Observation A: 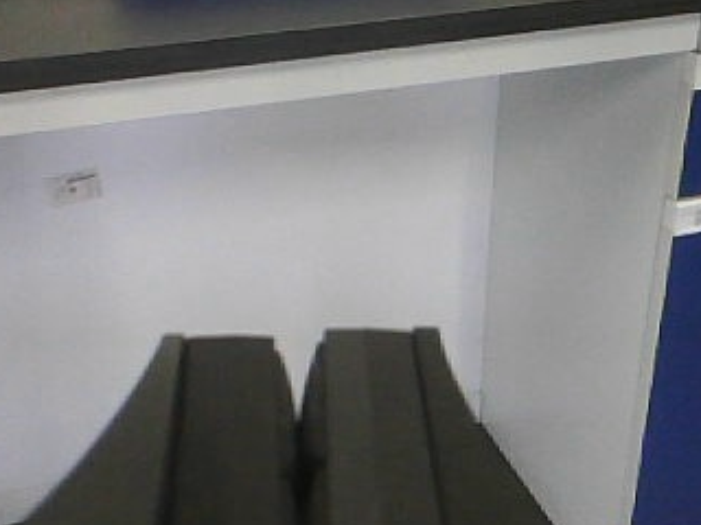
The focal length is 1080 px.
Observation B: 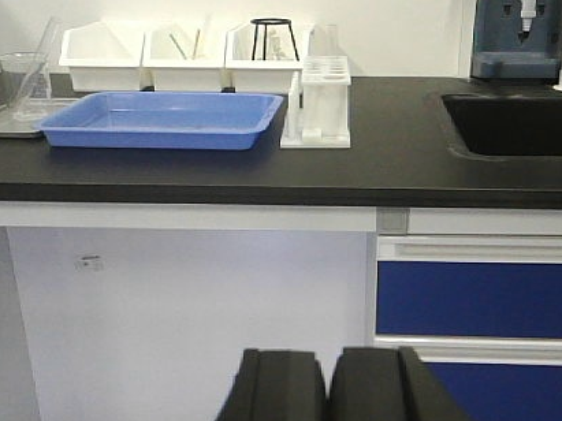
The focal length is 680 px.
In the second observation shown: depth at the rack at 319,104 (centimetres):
95.9
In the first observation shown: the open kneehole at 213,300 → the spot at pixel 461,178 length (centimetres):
34.4
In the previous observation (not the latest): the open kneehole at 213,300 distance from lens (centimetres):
132.1
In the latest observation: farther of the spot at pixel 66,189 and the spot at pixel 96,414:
spot at pixel 96,414
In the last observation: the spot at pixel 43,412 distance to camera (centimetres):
142.9
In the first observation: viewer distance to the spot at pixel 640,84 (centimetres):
102.5
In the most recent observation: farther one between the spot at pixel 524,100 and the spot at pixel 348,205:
spot at pixel 524,100
